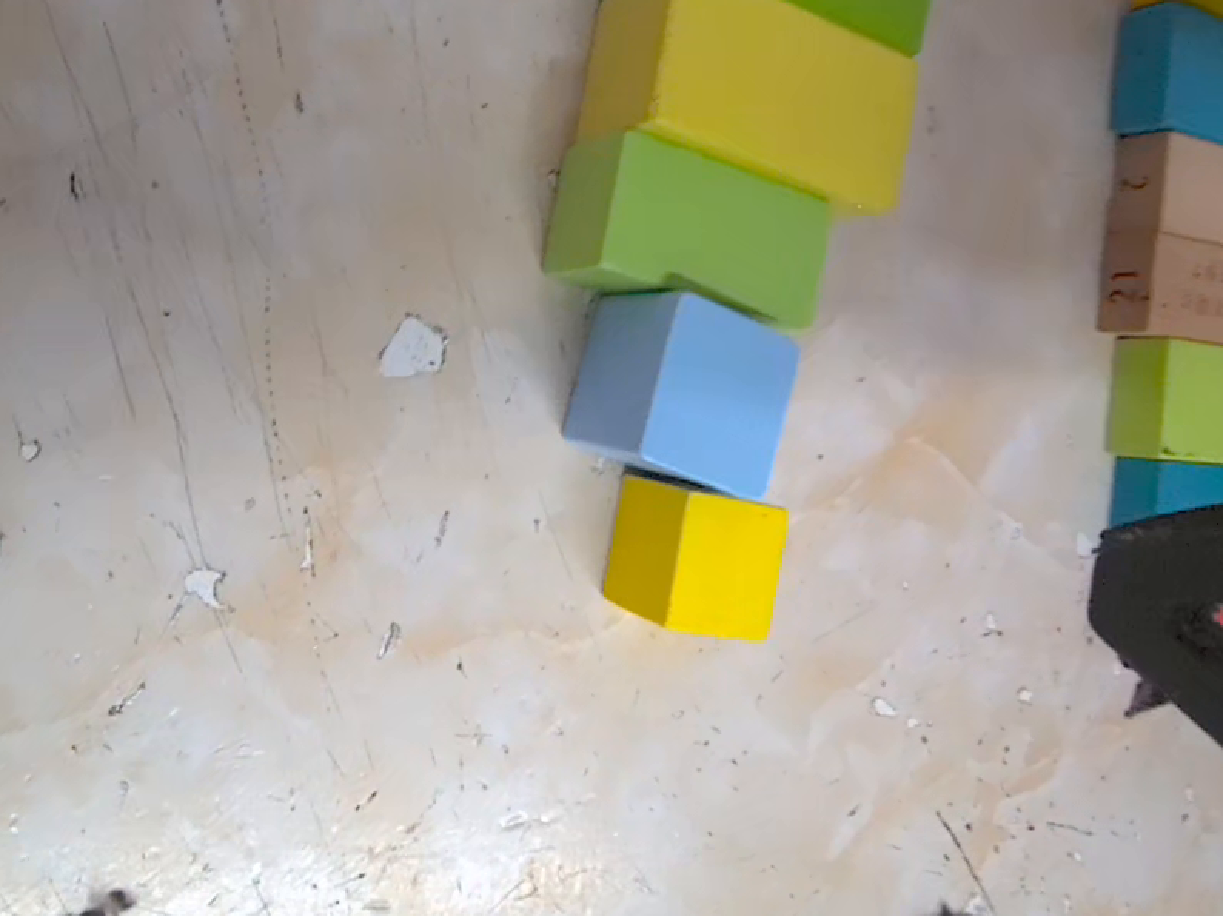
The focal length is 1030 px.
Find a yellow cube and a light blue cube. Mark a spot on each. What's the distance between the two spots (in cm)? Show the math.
Yellow cube: pixel (690, 568), depth ≈ 19.5 cm
Light blue cube: pixel (681, 388), depth ≈ 18.7 cm
Offset across the image ≈ 3.2 cm
Depth offset = 19.5 − 18.7 = 0.8 cm
Total distance = √(offset across the image² + depth offset²) = √(3.2² + 0.8²) = 3.3 cm
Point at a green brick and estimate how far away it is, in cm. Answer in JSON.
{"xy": [1205, 402], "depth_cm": 27.1}
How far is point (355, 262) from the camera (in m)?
0.19
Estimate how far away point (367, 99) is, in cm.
18.9
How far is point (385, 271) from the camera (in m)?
0.19
